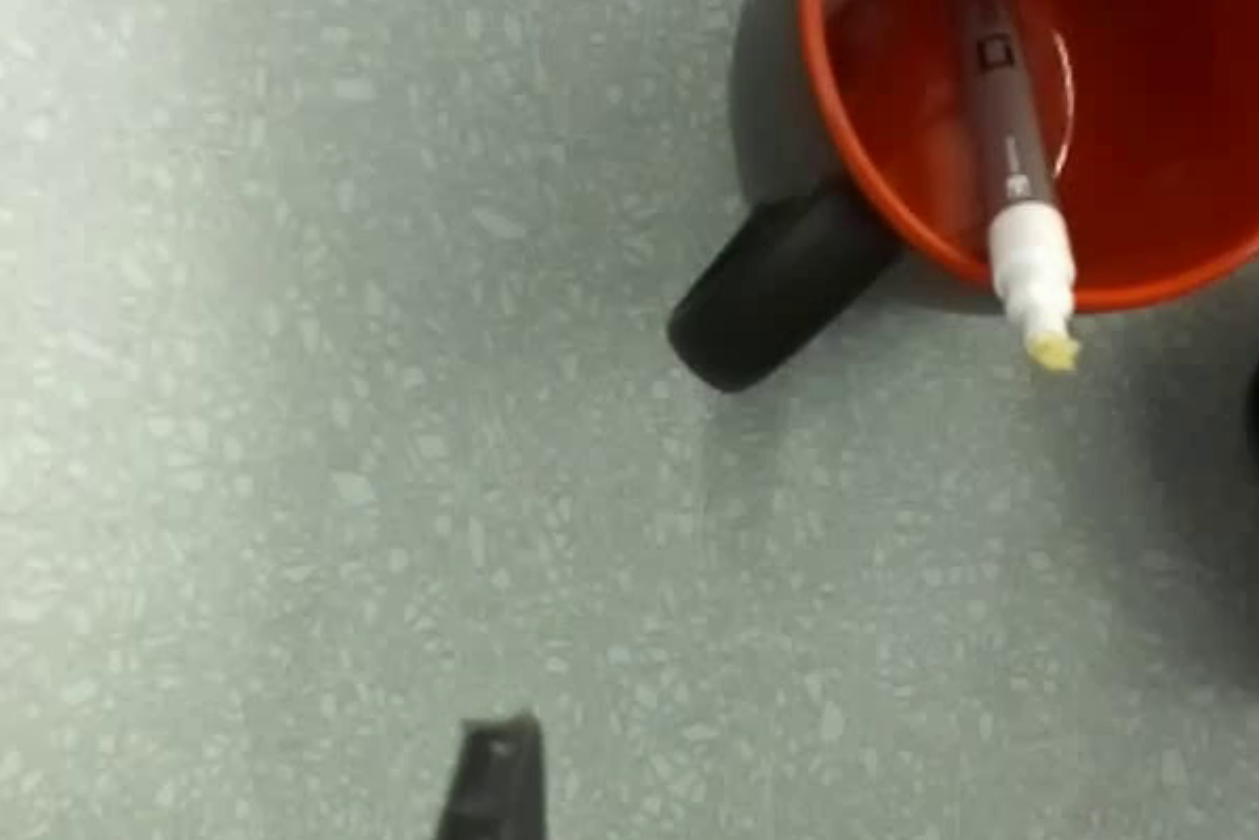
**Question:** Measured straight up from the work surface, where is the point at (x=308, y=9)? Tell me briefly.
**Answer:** Relative to the work surface, the height of the point at (x=308, y=9) is 0 millimetres.

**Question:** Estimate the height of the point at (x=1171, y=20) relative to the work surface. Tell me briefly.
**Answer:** The point at (x=1171, y=20) is 44 millimetres above the work surface.

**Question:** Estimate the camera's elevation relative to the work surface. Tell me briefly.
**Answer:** The lens's height over the work surface is 301 millimetres.

